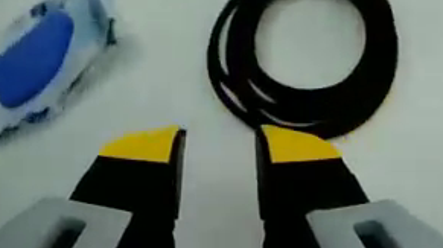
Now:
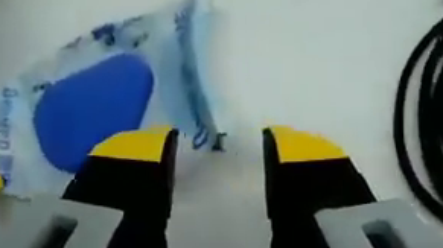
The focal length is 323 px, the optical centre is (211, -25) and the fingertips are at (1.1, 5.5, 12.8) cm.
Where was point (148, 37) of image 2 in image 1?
out of view
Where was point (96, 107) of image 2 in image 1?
[34, 58]
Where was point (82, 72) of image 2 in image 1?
[23, 37]
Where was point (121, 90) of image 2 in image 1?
[50, 40]
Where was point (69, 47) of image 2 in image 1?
[15, 23]
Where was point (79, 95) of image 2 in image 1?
[22, 53]
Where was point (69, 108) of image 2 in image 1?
[15, 66]
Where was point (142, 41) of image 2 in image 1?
[65, 2]
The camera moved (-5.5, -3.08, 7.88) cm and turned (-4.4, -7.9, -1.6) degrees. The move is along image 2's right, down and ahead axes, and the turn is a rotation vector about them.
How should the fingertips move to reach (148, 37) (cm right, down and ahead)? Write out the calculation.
Same point in image 1: out of view, so can't triangulate
Depth by eye ≈ 20.6 cm
Right of the camera ≈ -4.1 cm
Down from the camera ≈ 4.1 cm
Offset = (right, down, depth) − fingertips = (-4.1, 4.1, 20.6) − (1.1, 5.5, 12.8) = (-5.2, -1.4, 7.8) cm
Between the fingers? no
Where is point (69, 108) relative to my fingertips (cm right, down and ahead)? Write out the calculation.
Same point in image 1: (15, 66)
Lens distortion: noticeable, but triangulation still works here
Without the rotation = (15, 66) rotated by (4.4, 7.9, 1.6) degrees = (72, 30)
Disparity in y = 30 − 108 = -78 px
Pixels from centre = 30 − (-25) = 55 px
Depth = (focal length × move down − pixels from centre × move ahead) ÷ disparity = (323 × (-3.08) − 55 × 7.88) ÷ (-78) = (-994.84 − 433.4) ÷ (-78) = -1428.24 ÷ (-78) = 18.3 cm
Right of the camera ≈ -9.3 cm
Down from the camera ≈ 8.7 cm
Offset = (right, down, depth) − fingertips = (-9.3, 8.7, 18.3) − (1.1, 5.5, 12.8) = (-10.4, 3.2, 5.5) cm
Between the fingers? no
